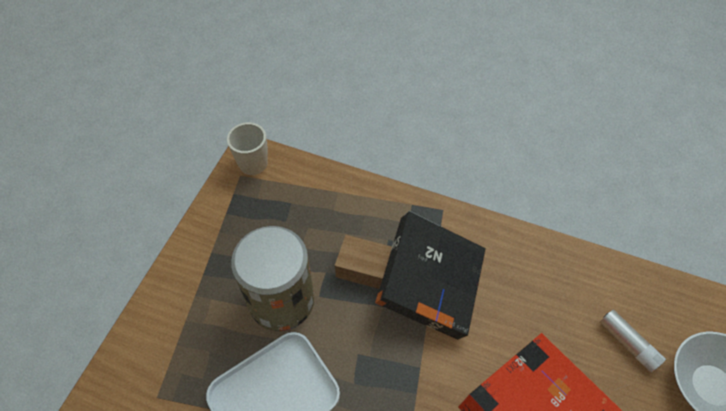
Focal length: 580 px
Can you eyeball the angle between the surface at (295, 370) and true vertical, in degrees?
90 deg
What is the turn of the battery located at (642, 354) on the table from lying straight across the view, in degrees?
53 deg
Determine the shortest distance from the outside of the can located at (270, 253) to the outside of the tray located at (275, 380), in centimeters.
0.7 centimetres
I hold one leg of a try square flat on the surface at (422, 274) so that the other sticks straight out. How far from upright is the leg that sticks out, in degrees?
23 deg
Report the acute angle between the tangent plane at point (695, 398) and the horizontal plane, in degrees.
39 deg
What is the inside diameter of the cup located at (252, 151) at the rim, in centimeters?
4.2 centimetres
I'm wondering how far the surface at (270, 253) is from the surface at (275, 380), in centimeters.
14.3 centimetres
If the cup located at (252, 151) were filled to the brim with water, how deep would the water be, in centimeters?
4.9 centimetres
